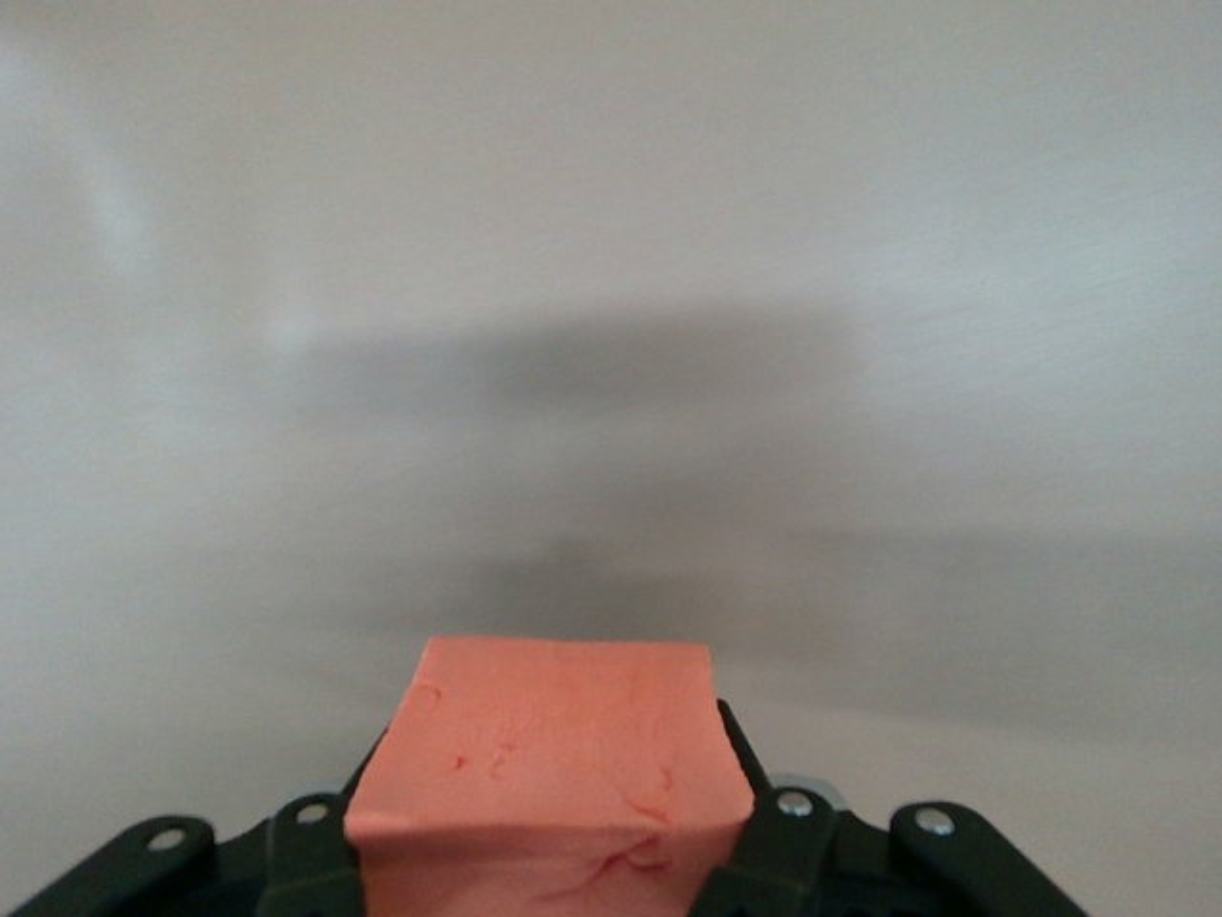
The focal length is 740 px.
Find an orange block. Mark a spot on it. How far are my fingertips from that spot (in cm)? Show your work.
Where the fingertips would meet: pixel (567, 730), depth ≈ 16.4 cm
Orange block: pixel (545, 778), depth ≈ 11.1 cm
Forward = object depth - fingertip depth = 11.1 - 16.4 = -5.3 cm
Right of the fingertips ≈ 0.0 cm
Down from the fingertips ≈ -1.2 cm
Straight-line distance = √(forward² + right² + down²) = √((-5.3)² + 0.0² + (-1.2)²) = 5.4 cm
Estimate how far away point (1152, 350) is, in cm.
21.1
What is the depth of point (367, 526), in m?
0.289
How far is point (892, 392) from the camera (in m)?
0.231
